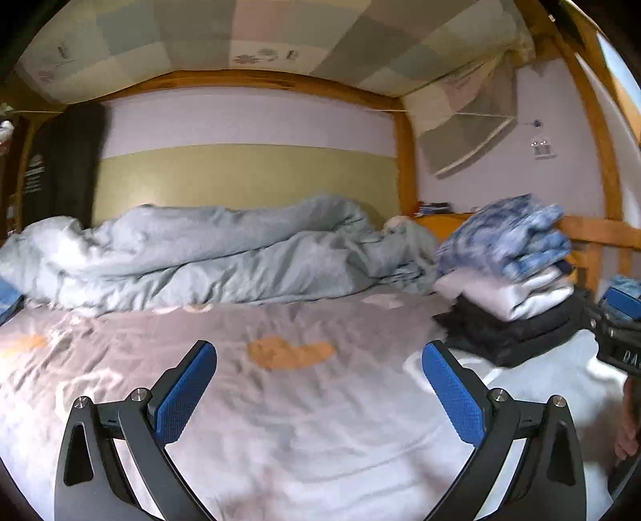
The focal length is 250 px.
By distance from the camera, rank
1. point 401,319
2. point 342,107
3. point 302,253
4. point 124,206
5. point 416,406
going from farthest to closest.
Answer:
point 342,107
point 124,206
point 302,253
point 401,319
point 416,406

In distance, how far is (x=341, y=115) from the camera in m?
1.035

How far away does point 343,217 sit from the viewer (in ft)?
3.098

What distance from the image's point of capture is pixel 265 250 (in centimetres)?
64.2

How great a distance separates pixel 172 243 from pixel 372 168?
3.209ft

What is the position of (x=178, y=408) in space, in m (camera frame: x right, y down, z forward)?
(-0.051, 0.050, 0.068)

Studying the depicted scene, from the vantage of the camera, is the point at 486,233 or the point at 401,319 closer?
the point at 486,233

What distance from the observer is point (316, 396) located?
25.1 cm

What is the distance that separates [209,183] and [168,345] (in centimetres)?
71.5

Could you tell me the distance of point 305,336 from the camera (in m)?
0.417

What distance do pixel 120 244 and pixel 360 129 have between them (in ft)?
3.743

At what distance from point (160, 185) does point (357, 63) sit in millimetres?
910

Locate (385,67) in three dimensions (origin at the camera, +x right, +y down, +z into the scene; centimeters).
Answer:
(26.7, -81.8, 72.0)

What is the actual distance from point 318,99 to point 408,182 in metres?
0.627

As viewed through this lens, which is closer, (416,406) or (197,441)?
(197,441)

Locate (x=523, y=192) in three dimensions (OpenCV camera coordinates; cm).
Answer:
(76.2, -29.0, 64.6)

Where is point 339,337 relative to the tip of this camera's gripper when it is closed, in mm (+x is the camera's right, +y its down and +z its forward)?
(34, 79, 277)

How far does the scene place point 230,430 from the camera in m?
0.184

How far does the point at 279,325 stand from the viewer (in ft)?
1.521

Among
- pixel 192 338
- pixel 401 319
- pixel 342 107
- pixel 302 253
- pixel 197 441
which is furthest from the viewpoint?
pixel 342 107

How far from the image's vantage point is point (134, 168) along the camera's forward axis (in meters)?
0.730

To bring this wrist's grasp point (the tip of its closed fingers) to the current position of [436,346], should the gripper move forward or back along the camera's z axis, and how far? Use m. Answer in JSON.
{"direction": "back", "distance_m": 0.031}

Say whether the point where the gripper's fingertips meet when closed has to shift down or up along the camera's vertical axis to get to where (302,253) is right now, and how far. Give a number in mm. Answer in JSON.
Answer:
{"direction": "up", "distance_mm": 80}

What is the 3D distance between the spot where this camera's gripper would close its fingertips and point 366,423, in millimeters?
141

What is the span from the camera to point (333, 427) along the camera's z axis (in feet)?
0.654

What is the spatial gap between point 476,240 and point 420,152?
39.57 inches

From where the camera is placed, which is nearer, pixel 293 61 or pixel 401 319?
pixel 401 319
